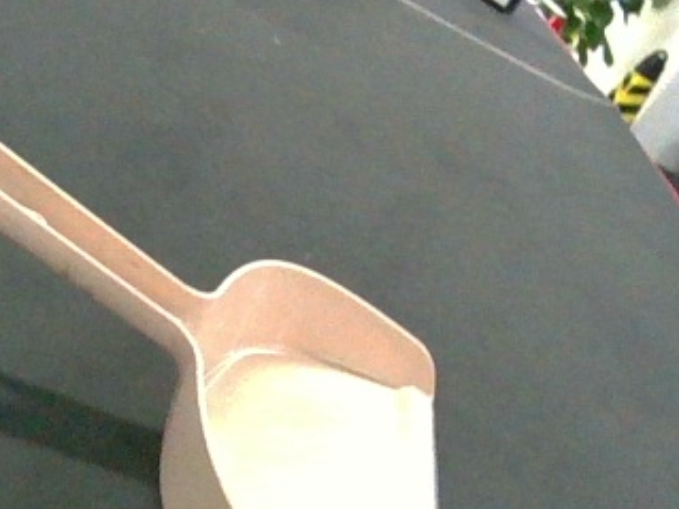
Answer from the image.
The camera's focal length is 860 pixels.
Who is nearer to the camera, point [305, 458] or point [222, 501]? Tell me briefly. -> Point [222, 501] is the nearer one.
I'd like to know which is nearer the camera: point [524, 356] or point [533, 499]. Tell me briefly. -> Point [533, 499], I think.
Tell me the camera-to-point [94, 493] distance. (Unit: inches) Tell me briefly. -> The camera is 14.0 in from point [94, 493].
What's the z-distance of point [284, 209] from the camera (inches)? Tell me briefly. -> Roughly 25.9 in.
